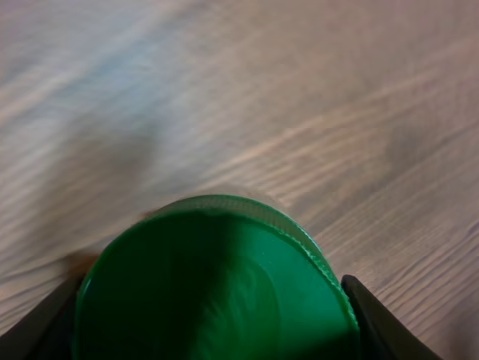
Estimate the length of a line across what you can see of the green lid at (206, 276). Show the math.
Real span ≈ 5.6 cm
Edge pixels: (86, 277), (334, 276)
Apparent span = √((334 − 86)² + (277 − 276)²) = 248 px
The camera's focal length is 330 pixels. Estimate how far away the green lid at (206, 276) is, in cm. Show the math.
Distance from the camera = focal length × real span ÷ apparent span = 330 × 5.6 ÷ 248 = 7.5 cm
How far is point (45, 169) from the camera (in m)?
0.214
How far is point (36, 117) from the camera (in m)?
0.210
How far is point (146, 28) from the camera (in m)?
0.219
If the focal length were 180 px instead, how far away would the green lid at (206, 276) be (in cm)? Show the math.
Distance from the camera = focal length × real span ÷ apparent span = 180 × 5.6 ÷ 248 = 4.1 cm
